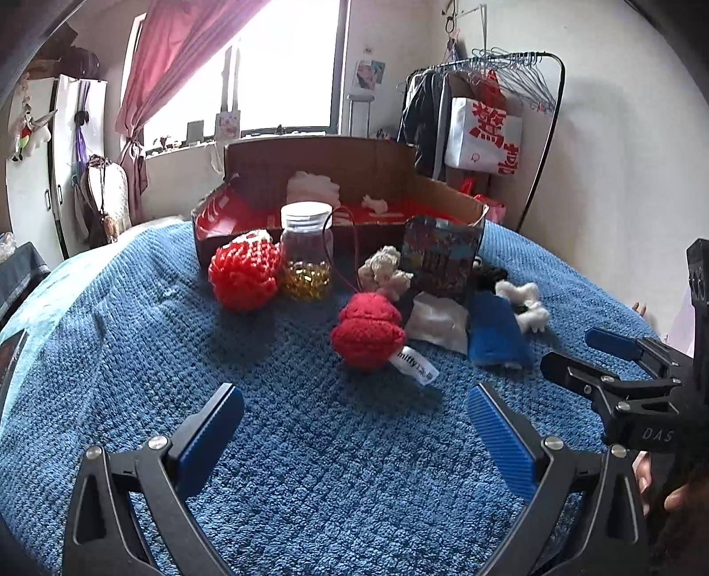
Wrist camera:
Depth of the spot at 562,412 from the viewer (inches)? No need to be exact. approx. 5 in
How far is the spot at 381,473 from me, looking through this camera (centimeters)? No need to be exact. approx. 11 cm
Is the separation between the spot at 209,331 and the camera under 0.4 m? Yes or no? yes
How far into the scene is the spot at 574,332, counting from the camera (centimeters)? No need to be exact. approx. 21 cm
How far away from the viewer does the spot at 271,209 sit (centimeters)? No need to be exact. approx. 47 cm
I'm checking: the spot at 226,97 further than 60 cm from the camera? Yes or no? yes
